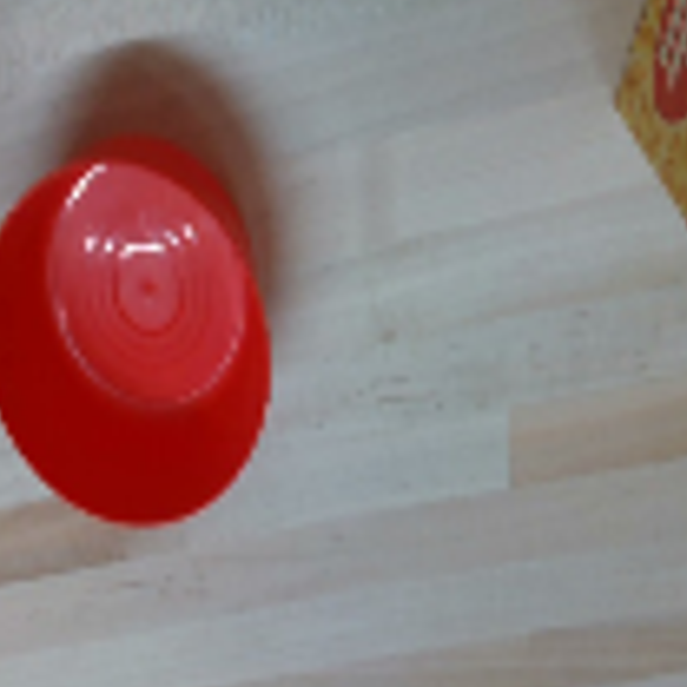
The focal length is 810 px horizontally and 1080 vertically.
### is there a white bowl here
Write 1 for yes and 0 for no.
0

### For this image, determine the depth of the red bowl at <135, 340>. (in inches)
13.7

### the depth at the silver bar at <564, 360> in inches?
Not found.

